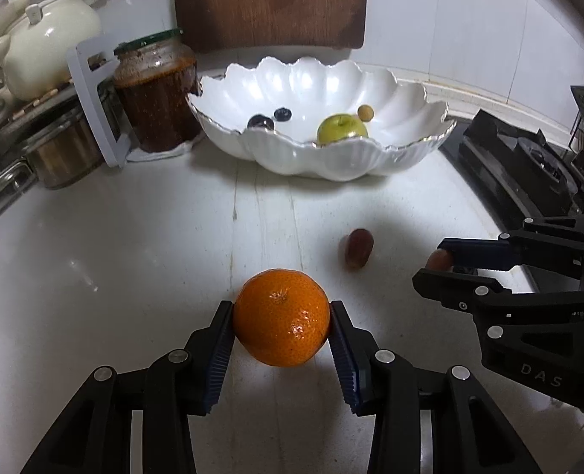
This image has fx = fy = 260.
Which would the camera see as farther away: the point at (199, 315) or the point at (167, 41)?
the point at (167, 41)
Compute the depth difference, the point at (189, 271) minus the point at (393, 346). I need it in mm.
35 mm
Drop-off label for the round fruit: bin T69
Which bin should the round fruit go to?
The round fruit should go to bin T69.
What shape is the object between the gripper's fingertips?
It is round, like a ball.
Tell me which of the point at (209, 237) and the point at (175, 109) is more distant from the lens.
the point at (175, 109)
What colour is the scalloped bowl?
The scalloped bowl is white.
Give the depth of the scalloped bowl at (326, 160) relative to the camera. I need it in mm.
179 mm
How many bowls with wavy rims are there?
Just one.
